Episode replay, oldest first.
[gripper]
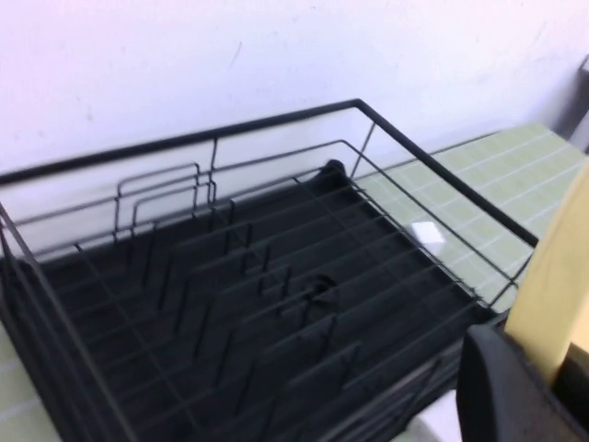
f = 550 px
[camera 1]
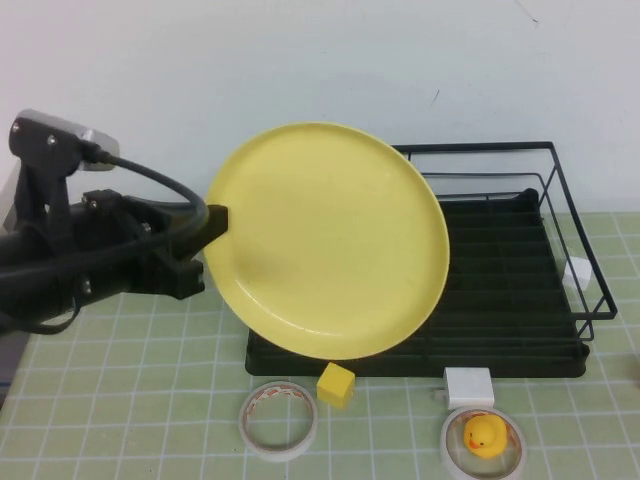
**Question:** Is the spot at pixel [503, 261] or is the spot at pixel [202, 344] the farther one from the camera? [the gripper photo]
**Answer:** My answer is the spot at pixel [503, 261].

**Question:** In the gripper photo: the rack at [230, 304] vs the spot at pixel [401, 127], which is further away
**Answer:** I'd go with the spot at pixel [401, 127].

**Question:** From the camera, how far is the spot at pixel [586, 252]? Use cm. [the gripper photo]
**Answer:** The camera is 9.5 centimetres from the spot at pixel [586, 252].

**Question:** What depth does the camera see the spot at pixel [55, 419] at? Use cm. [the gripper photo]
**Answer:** Close to 43.7 centimetres.

